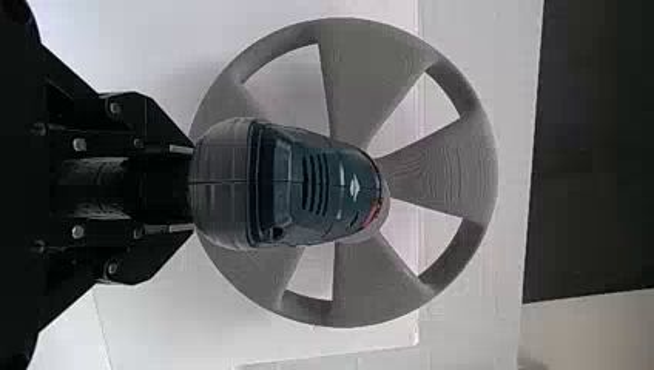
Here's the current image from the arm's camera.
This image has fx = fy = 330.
Question: Give me the depth of the spot at 158,67. (in mm) No need to be exact. Number only.
Answer: 352

Question: Estimate the camera's range to the spot at 500,225. (in mm) No need to be exact. Number only.
Answer: 1073

Question: Who's farther from the camera here, the spot at 603,77 or the spot at 185,73?
Answer: spot at 603,77

Question: am i right that the spot at 424,162 is further from camera than the spot at 562,204
Answer yes or no.
Answer: no

Question: Let me know the depth of the spot at 528,159. (in mm) No need to be exact. Number only.
Answer: 1040

